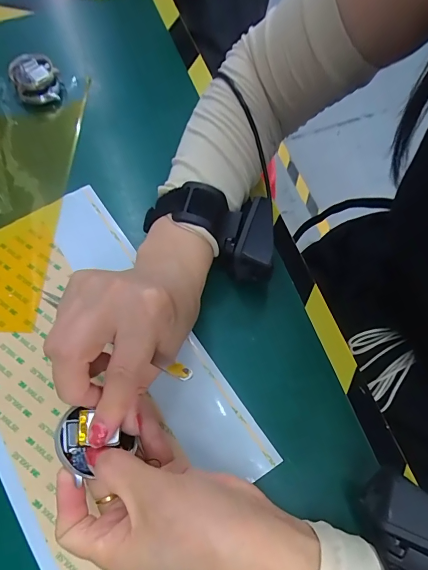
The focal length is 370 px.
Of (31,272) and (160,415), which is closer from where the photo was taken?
(160,415)

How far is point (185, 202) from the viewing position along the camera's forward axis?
278 millimetres

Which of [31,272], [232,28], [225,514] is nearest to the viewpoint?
[225,514]

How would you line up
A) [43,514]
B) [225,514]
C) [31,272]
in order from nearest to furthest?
[225,514], [43,514], [31,272]

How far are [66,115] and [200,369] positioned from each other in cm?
33.9

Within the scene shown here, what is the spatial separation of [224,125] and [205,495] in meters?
0.262

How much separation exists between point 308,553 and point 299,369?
0.430ft

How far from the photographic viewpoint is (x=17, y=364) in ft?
0.921

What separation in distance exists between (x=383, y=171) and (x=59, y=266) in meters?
1.391

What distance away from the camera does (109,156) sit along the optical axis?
391 millimetres

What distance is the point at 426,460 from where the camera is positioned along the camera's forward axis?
327mm

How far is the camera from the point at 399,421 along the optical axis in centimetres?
33.4

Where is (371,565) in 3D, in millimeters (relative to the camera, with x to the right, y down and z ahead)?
(79, 140, 163)

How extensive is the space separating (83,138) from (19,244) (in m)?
0.131

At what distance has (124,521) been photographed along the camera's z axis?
6.53 inches

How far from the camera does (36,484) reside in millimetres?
233

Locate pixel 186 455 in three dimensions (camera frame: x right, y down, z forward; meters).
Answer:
(-0.019, 0.121, 0.243)

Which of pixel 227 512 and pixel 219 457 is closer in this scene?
pixel 227 512

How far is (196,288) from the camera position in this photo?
0.835ft

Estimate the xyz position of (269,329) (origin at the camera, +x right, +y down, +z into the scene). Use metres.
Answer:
(0.044, 0.038, 0.293)

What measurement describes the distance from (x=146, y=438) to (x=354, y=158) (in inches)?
55.45

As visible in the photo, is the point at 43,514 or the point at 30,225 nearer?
the point at 43,514

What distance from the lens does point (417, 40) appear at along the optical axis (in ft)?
0.851
